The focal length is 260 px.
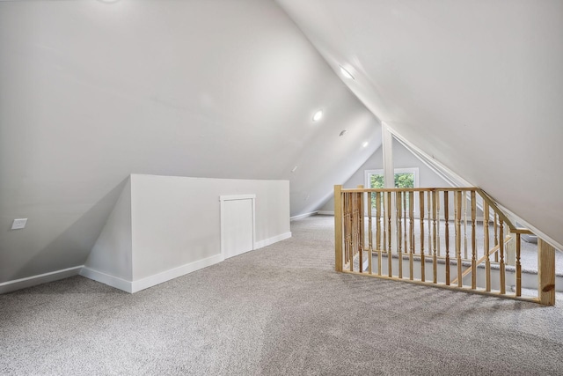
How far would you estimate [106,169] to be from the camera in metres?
2.25

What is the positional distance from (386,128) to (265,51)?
101 inches

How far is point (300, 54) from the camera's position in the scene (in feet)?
8.98

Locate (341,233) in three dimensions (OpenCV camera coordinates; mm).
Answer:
(688, 522, 2984)

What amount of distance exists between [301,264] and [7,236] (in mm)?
2848

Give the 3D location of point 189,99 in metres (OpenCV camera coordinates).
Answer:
(-0.78, -0.75, 2.21)

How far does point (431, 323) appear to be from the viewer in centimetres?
181

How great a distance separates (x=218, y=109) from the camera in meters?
2.51

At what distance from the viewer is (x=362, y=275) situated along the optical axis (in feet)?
9.26

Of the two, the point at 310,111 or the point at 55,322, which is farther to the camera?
the point at 310,111

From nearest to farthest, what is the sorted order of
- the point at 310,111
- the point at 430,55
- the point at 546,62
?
1. the point at 546,62
2. the point at 430,55
3. the point at 310,111

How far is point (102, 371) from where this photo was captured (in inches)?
55.7

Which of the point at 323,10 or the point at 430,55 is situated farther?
the point at 323,10

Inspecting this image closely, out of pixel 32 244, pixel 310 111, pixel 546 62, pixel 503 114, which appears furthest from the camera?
pixel 310 111

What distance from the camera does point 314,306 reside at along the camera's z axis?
210 centimetres

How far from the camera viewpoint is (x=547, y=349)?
1.52m

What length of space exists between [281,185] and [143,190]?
8.67ft

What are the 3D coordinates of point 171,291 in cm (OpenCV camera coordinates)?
(-105, 99, 249)

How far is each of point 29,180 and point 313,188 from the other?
17.7 ft

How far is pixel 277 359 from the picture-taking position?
1.47 m

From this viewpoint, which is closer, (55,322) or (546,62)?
(546,62)

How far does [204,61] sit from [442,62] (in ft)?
5.84

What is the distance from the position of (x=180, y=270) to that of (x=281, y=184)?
8.09 feet
